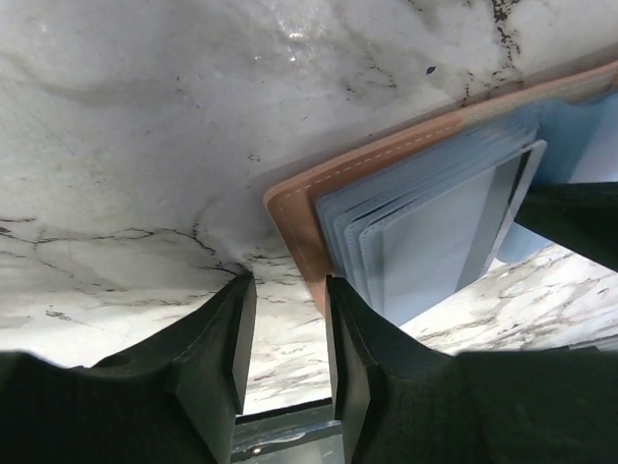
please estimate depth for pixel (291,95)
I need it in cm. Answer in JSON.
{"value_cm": 9.3}
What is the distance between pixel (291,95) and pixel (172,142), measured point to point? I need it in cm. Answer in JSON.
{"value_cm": 3.0}
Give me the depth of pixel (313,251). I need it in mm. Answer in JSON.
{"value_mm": 138}
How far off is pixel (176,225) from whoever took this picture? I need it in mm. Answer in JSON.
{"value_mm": 115}
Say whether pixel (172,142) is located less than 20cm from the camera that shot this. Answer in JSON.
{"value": true}
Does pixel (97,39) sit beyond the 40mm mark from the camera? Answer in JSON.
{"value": true}
